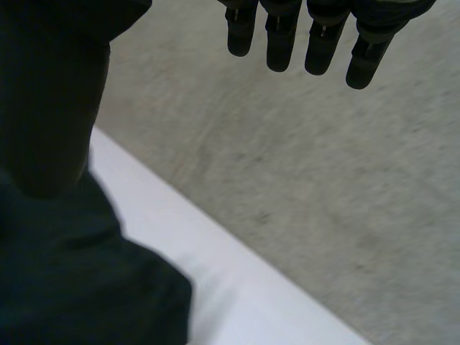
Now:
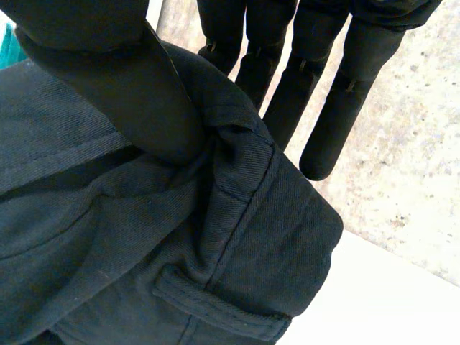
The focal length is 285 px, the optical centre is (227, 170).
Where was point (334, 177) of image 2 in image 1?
[213, 166]
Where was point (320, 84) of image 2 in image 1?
[218, 68]
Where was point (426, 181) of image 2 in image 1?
[291, 184]
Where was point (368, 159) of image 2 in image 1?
[246, 154]
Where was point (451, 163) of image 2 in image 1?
[313, 171]
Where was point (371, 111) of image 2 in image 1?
[257, 107]
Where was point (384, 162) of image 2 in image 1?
[260, 159]
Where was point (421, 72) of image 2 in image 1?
[306, 79]
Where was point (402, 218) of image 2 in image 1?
[264, 216]
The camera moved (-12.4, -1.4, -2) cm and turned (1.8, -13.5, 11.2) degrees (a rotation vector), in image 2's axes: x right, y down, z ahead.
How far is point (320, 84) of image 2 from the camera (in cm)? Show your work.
Same point in image 1: (218, 68)
Lens distortion: small
Without the rotation = (218, 68) rotated by (-1.8, 13.5, -11.2) degrees = (266, 74)
Parallax in x = 266 - 320 = -54 px
Pixels from centre = 266 - 227 = 39 px
Depth = (focal length · move right - pixels from centre · move ahead) / parallax = (285 · (-12.4) - 39 · (-2)) / (-54) = (-3534 - (-78)) / (-54) = -3456 / (-54) = 64.0 cm
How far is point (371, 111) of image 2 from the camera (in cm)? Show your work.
Same point in image 1: (257, 107)
Lens distortion: small
Without the rotation = (257, 107) rotated by (-1.8, 13.5, -11.2) degrees = (314, 102)
Parallax in x = 314 - 371 = -57 px
Pixels from centre = 314 - 227 = 87 px
Depth = (focal length · move right - pixels from centre · move ahead) / parallax = (285 · (-12.4) - 87 · (-2)) / (-57) = (-3534 - (-174)) / (-57) = -3360 / (-57) = 58.9 cm
